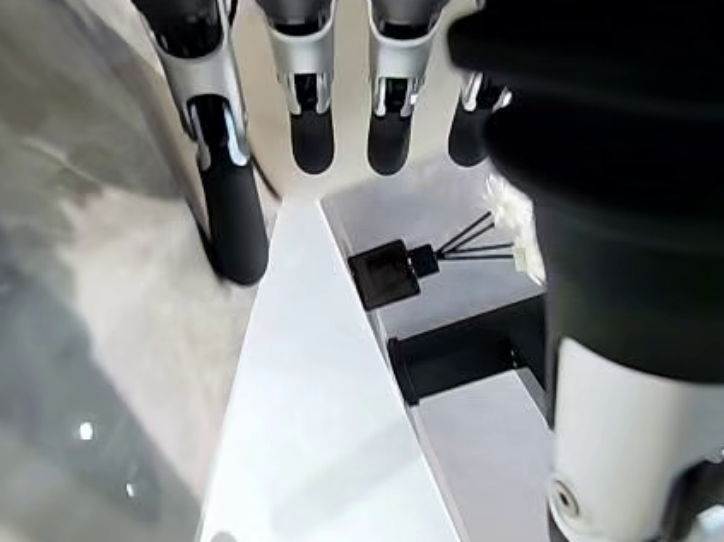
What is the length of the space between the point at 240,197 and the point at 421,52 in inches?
2.43

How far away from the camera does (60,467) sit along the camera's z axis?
0.06 m

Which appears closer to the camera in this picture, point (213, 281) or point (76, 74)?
point (76, 74)

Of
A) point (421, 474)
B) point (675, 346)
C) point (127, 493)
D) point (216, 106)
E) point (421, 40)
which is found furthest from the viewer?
point (421, 474)

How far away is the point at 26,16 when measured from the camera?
0.08 meters

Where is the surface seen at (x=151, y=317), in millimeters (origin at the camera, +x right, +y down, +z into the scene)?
(-35, 8, 89)

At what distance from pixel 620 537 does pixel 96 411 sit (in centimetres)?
8.5

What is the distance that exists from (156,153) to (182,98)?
0.01 m

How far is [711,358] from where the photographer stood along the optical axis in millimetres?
52

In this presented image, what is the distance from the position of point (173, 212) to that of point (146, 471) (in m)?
0.05

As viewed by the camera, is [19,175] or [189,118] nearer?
[19,175]

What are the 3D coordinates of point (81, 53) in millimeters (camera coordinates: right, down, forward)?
(-46, -35, 89)

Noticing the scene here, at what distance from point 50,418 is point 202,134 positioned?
0.206 ft

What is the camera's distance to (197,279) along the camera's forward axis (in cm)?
10.9

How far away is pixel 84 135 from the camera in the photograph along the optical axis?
8.4 cm

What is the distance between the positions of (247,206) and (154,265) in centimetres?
3.1

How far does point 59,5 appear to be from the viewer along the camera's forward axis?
8.5cm

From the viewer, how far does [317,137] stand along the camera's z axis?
0.17 m

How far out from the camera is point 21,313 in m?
0.06

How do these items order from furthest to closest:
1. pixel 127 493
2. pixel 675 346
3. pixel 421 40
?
pixel 421 40, pixel 127 493, pixel 675 346

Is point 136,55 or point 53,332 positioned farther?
point 136,55

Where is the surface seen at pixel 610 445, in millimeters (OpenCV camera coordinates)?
(31, 22, 66)

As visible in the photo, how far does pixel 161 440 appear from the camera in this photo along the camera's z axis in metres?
0.09
